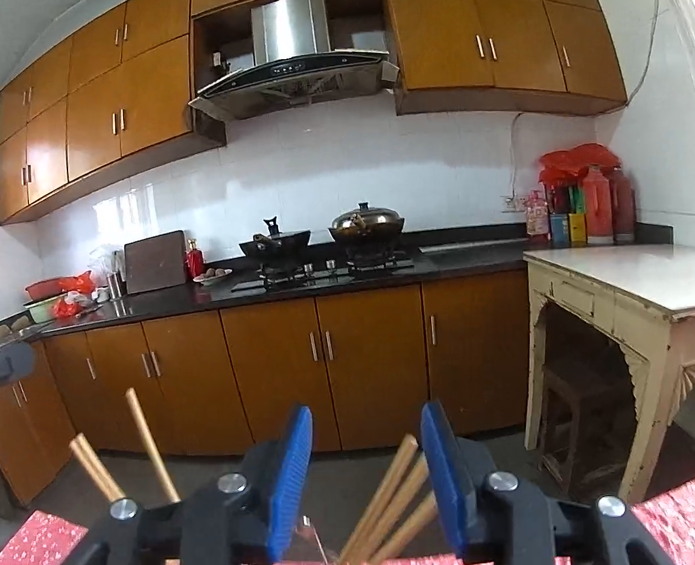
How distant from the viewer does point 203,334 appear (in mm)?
1378

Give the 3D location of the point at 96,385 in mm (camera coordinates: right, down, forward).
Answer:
(-1245, 464, 1471)

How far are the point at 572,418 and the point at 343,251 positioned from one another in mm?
1211

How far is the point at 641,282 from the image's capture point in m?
0.64

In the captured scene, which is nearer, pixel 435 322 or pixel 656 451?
pixel 656 451

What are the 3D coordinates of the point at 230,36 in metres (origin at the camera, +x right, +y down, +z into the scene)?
(-0.643, -1.352, 1.625)

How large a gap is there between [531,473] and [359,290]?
0.95 meters

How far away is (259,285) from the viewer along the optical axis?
148.3 cm

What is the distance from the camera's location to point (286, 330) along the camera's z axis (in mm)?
1352

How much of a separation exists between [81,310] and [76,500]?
3.479ft

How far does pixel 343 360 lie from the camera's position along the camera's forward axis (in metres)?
1.36

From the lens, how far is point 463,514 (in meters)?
0.06

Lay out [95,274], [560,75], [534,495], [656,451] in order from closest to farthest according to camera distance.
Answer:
[534,495] → [656,451] → [560,75] → [95,274]

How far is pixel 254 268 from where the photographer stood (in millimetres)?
1859

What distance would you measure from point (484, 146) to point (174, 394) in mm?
1892

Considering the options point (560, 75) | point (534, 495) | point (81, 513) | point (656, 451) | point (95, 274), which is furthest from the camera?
point (95, 274)

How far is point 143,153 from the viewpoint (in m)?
1.51

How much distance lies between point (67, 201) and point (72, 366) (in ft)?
3.53

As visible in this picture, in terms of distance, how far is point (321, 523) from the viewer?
3.549 feet

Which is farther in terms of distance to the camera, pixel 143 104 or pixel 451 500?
pixel 143 104

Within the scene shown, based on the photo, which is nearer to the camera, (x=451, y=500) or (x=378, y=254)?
(x=451, y=500)

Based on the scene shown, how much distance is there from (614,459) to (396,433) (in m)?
0.89

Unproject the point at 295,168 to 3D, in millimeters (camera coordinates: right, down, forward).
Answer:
(-262, -581, 1808)
